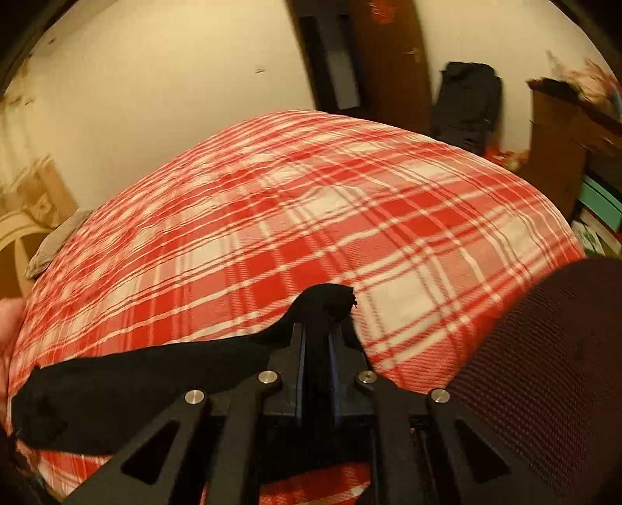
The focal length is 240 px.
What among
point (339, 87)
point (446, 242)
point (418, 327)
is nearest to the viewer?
point (418, 327)

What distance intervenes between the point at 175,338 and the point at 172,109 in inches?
80.36

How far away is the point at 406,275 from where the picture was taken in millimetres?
183

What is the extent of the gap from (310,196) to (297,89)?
6.871 feet

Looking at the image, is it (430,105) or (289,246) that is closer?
(289,246)

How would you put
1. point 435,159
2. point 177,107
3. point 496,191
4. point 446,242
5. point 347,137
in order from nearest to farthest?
point 446,242 < point 496,191 < point 435,159 < point 347,137 < point 177,107

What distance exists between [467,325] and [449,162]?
10.93 inches

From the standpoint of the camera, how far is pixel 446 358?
0.13 metres

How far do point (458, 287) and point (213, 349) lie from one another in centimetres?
19.4

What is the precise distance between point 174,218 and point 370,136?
0.43m

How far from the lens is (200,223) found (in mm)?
328

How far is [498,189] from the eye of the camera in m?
0.24

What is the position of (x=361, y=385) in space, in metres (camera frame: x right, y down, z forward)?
(0.017, 0.041, 0.074)

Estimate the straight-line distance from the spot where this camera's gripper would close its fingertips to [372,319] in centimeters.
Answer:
5.5

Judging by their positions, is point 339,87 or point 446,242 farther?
point 339,87

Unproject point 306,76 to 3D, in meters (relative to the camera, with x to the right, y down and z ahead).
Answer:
(-0.062, -1.752, 1.679)

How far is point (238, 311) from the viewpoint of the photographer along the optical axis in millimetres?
193

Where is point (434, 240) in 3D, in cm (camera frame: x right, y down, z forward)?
(11.3, -2.5, 20.1)

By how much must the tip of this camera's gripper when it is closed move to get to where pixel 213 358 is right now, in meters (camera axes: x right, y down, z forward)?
(-0.073, 0.030, 0.025)

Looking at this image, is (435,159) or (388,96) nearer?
(435,159)

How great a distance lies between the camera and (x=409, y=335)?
15.1cm

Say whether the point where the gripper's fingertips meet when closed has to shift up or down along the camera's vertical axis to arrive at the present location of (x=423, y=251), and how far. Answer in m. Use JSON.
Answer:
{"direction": "up", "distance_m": 0.051}

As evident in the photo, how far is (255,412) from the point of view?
61 mm

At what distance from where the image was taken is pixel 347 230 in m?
0.24

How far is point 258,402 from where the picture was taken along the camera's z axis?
0.07 metres

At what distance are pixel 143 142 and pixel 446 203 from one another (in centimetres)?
210.1

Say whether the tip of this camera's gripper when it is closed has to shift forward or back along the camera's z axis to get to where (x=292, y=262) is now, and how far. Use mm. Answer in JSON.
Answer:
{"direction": "forward", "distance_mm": 92}
